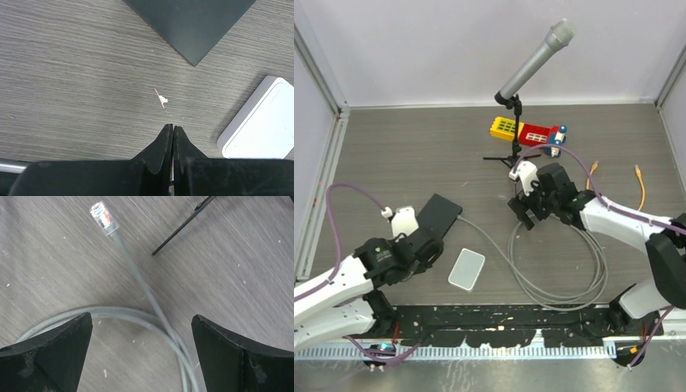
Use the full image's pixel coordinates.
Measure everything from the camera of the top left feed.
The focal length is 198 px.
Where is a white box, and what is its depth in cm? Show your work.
Location: (269, 119)
Edge pixels: (241, 108), (292, 148)
Apparent size = √((292 − 241)² + (148 − 108)²) = 65 px
Real size ≈ 7.3 cm
Depth = focal length × real size ÷ apparent size = 198 × 7.3 ÷ 65 = 22.2 cm
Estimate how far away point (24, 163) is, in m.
0.224
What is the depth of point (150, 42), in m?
0.202
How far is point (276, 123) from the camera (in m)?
0.211
